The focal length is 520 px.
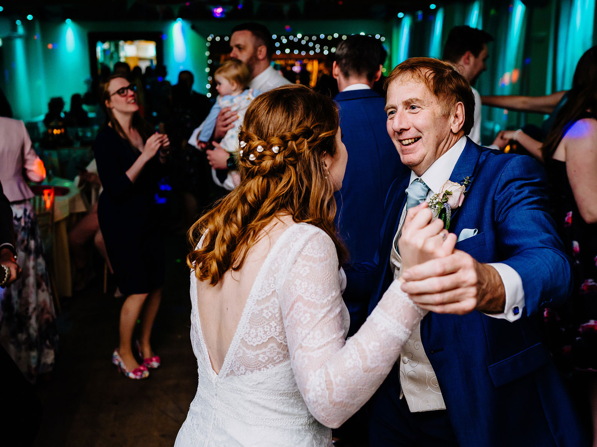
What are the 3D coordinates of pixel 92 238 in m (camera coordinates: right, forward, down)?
(-1.80, 4.57, 0.14)

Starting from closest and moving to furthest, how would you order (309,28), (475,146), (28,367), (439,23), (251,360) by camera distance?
(251,360)
(475,146)
(28,367)
(439,23)
(309,28)

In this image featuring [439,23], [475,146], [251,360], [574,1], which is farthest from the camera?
[439,23]

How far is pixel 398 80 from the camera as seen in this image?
1.45 meters

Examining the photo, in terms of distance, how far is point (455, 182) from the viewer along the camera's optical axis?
130 cm

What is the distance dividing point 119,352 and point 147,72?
7787mm

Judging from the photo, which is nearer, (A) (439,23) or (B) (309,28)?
(A) (439,23)

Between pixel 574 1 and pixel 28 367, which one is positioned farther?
pixel 574 1

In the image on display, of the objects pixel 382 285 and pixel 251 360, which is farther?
pixel 382 285

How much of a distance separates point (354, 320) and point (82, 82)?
1104cm

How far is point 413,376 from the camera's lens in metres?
1.42

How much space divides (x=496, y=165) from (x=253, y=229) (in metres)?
0.63

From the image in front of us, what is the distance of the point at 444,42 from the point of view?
932cm

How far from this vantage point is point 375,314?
34.9 inches

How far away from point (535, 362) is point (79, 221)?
418 cm

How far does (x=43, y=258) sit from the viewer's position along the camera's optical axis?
323cm

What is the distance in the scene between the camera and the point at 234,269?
43.1 inches

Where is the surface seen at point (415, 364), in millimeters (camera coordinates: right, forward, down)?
(320, 1411, 386)

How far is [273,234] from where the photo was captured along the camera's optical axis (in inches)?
42.2

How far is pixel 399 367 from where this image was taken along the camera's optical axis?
1.47 m

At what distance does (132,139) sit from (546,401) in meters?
2.55

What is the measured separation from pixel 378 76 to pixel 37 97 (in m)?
10.2

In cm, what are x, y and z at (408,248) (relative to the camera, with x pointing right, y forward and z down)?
(17, 78, 4)
